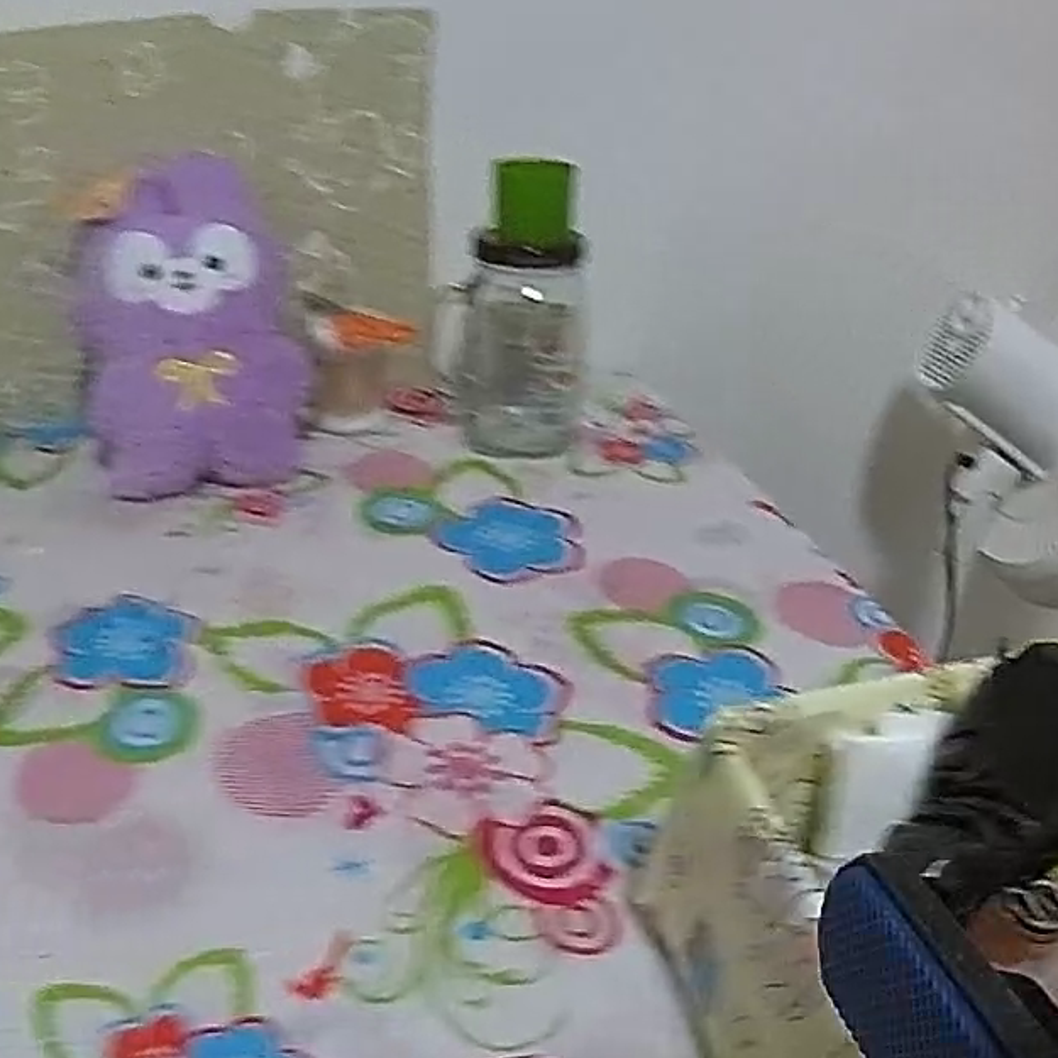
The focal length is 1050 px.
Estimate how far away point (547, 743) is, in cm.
43.7
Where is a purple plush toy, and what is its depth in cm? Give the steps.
Pixel: (188, 327)
Endpoints: (80, 336), (287, 317)
Size in the image = sqrt((287 - 80)**2 + (336 - 317)**2) = 208 px
Real size ~ 13.2 cm
Distance = focal length * real size / size in the image = 1050 * 13.2 / 208 = 66.6 cm
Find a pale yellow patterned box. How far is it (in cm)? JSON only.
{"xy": [781, 991], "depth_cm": 24.3}
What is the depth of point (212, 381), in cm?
61.6
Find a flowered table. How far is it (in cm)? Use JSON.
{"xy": [205, 887], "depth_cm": 36.9}
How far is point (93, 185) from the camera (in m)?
0.668
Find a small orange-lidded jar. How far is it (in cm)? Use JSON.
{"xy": [363, 366], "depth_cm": 68.9}
